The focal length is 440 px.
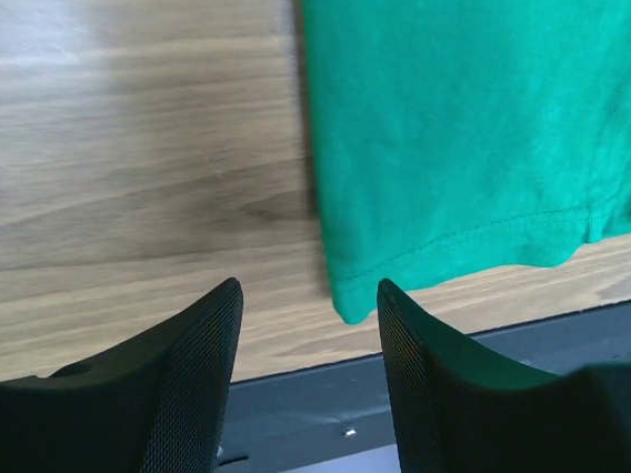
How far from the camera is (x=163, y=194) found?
0.454ft

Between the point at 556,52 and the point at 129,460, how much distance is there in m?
0.153

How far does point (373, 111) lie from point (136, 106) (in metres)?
0.068

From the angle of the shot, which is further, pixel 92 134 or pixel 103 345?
pixel 103 345

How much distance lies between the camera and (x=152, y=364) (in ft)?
0.256

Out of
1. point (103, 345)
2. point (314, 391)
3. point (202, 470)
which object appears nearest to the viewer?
point (202, 470)

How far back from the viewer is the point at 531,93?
140 mm

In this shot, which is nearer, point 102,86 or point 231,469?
point 102,86

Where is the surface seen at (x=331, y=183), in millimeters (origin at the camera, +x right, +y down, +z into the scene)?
(5, -17, 144)

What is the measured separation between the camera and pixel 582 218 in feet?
0.585

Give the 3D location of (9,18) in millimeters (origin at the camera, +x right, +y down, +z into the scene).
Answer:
(-69, -49, 98)

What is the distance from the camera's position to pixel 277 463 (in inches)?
11.92

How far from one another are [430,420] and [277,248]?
103 mm

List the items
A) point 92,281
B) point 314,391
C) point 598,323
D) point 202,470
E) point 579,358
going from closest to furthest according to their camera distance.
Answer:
point 202,470 < point 92,281 < point 314,391 < point 598,323 < point 579,358

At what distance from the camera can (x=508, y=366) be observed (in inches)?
2.88

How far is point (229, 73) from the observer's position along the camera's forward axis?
117mm

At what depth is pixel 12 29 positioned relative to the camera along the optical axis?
10.0cm

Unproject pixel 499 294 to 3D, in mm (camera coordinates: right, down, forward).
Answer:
(97, 31, 227)

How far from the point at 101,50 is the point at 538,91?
13.0 cm

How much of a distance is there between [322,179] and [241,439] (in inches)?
7.63

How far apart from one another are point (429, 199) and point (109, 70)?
11.0cm

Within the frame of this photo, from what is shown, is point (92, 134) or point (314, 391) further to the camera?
point (314, 391)

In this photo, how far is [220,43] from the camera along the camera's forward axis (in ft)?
0.366
